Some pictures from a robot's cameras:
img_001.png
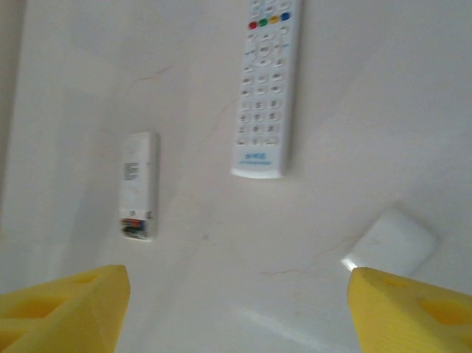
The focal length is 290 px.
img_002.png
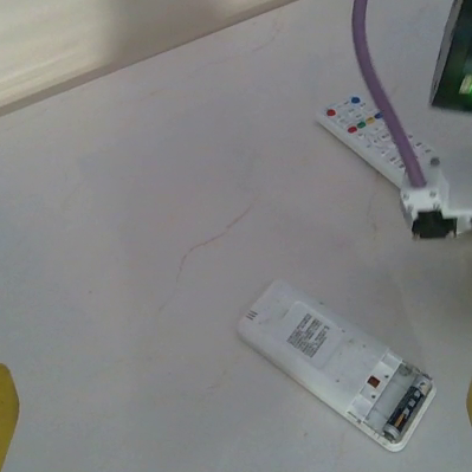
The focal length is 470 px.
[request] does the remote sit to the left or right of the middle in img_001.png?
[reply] left
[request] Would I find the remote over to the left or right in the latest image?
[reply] right
